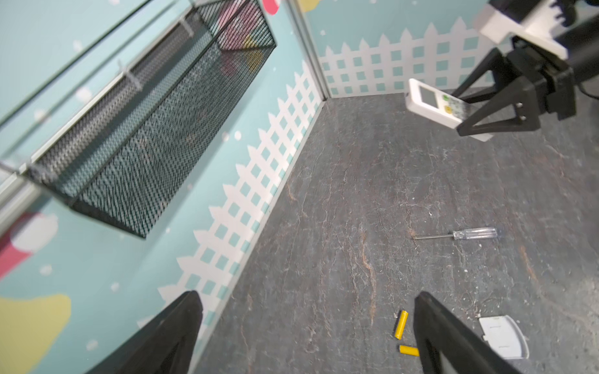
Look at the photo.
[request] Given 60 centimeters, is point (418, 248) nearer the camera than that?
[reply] Yes.
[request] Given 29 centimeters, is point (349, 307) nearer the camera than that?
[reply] No.
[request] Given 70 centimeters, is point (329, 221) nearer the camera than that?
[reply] Yes.
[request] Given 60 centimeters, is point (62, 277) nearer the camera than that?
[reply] Yes.
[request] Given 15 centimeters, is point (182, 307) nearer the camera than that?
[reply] Yes.
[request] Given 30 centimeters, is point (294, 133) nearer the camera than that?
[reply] No.
